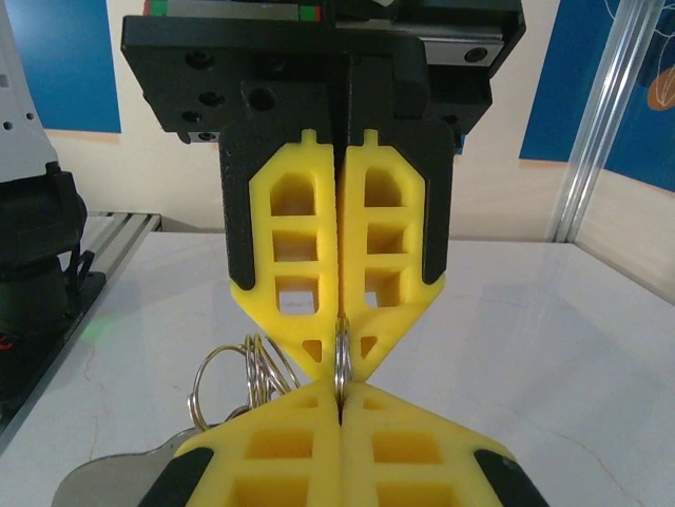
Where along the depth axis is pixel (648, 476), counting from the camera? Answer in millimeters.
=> 296 millimeters
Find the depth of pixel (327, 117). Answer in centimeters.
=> 9.6 centimeters
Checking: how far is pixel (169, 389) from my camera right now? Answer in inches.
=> 13.0 inches
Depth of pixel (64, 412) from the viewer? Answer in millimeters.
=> 299 millimeters
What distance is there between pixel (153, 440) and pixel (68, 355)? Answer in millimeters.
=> 132 millimeters
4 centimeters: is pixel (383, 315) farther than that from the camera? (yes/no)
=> Yes
